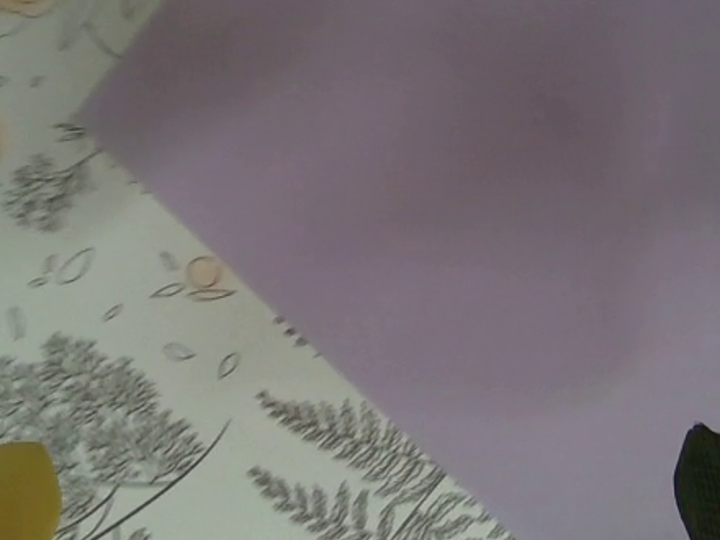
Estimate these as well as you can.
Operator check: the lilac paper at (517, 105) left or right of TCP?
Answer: right
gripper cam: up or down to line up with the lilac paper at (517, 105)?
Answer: up
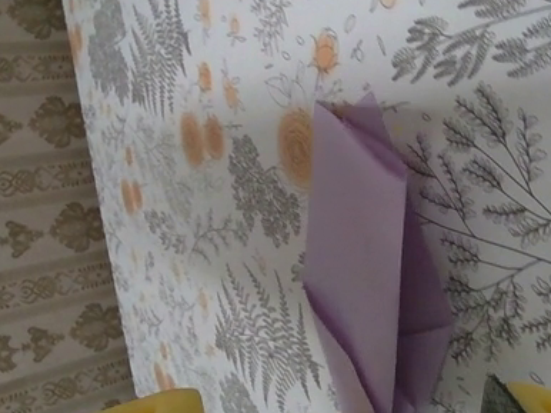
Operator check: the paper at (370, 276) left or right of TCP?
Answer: right
